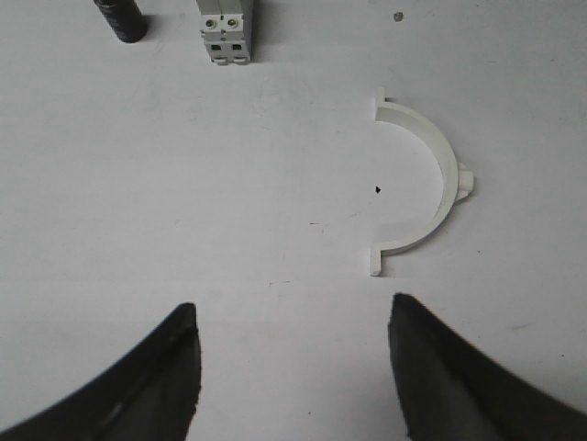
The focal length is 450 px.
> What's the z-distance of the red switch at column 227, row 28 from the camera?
Approximately 14.3 in.
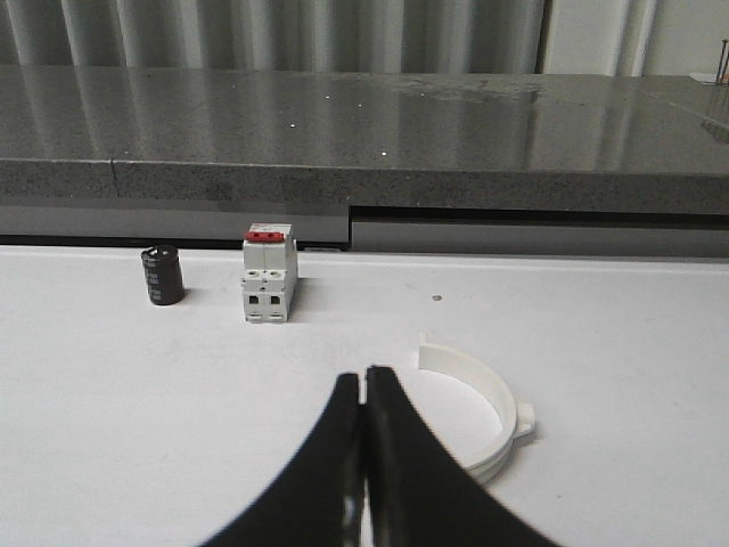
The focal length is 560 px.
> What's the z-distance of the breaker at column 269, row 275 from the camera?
Approximately 18.0 in.
